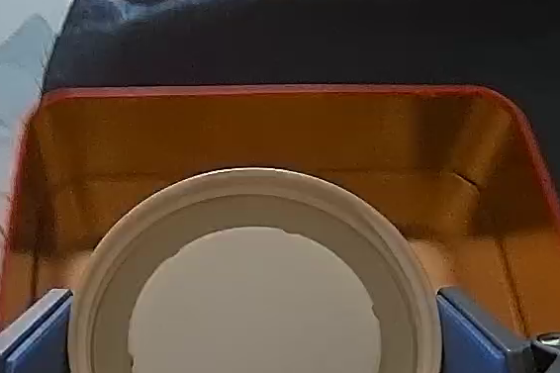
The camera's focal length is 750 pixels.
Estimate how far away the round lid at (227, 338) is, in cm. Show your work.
Physical span ≈ 6.9 cm
Edge pixels: (69, 338), (438, 338)
Span in pixels = 438 − 69 = 369 px
Distance from the camera = focal length × physical span / span in pixels = 750 × 6.9 / 369 = 14.0 cm
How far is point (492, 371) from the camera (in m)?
0.108
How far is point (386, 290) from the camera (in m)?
0.140
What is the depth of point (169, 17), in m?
0.341
